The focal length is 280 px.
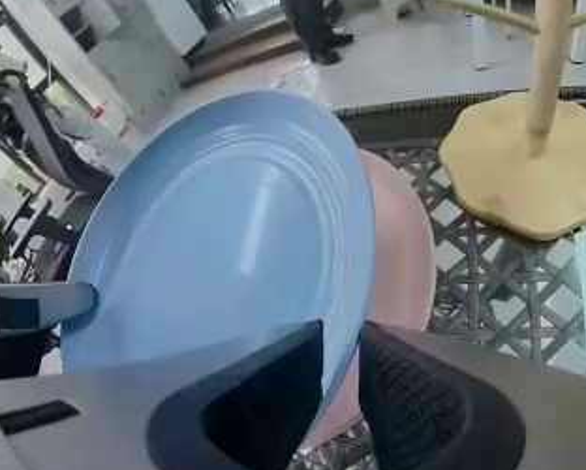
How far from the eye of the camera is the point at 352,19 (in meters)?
1.910

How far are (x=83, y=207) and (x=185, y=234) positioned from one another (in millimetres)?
1337

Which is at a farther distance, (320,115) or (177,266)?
(177,266)

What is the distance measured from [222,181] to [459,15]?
216.3 cm

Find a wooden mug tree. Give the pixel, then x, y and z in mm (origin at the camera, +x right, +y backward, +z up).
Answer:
[534,164], at (187, -167, 50)

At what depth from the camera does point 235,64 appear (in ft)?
7.817

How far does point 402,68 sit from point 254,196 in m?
1.610

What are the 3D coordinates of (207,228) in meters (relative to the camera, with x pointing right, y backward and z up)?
(-0.051, -0.170, 0.003)

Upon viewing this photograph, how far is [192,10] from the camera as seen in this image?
106.21 inches

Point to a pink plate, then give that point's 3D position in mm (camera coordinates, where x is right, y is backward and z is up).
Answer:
(400, 258), at (72, -182, -17)

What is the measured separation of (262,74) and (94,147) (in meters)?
1.448

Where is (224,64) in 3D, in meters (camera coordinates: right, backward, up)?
(-0.715, -2.434, 1.599)

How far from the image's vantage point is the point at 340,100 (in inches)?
56.54

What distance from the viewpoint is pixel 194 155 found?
7.37 inches

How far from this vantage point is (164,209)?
0.628ft

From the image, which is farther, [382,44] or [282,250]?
[382,44]

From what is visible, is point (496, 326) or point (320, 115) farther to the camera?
point (496, 326)

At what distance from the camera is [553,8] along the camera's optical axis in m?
0.078

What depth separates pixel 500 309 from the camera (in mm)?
165
